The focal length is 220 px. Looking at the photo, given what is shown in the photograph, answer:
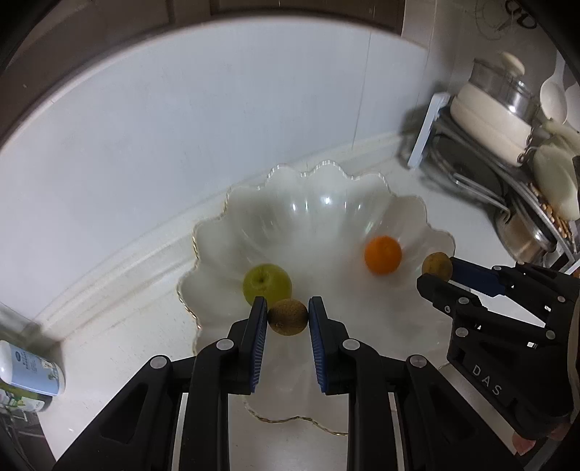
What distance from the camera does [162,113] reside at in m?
0.142

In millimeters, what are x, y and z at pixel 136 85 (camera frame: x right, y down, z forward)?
(-117, -124, 108)

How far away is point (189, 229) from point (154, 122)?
13.4 centimetres

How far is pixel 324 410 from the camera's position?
0.138 m

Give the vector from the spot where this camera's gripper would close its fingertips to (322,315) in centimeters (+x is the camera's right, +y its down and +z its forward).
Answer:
(1.7, -0.2, -2.9)

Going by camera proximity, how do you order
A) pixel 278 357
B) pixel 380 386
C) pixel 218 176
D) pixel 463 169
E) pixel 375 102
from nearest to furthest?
pixel 380 386
pixel 278 357
pixel 218 176
pixel 375 102
pixel 463 169

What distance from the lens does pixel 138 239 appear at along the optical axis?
218mm

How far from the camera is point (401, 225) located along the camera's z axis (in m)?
0.250

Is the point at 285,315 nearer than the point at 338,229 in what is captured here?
Yes

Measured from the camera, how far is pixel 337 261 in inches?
10.33

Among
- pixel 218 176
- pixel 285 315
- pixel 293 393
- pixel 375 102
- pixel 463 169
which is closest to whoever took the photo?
pixel 285 315

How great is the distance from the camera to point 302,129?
0.817 ft

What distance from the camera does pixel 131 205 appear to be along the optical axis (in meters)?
0.184

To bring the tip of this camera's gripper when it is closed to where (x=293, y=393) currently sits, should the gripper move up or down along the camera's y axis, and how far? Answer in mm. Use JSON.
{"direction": "down", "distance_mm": 88}

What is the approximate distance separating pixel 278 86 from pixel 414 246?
0.774 ft

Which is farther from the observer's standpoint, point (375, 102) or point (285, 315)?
point (375, 102)

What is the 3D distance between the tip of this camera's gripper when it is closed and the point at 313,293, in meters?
0.115

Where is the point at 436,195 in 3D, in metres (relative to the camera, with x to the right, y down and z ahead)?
(0.279, -0.094, 0.343)

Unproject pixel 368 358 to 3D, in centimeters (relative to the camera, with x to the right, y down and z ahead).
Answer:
(2.9, 4.0, 6.9)

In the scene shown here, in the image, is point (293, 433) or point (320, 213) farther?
point (320, 213)

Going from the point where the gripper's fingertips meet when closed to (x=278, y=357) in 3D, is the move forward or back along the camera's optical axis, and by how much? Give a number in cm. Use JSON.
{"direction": "forward", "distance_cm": 6.7}

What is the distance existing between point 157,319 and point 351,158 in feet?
1.172

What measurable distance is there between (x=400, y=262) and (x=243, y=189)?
199 mm

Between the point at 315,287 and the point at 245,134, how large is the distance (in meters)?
0.183

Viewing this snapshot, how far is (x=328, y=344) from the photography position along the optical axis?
0.080 m

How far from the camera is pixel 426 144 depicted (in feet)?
1.056

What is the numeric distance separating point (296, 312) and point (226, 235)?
0.145m
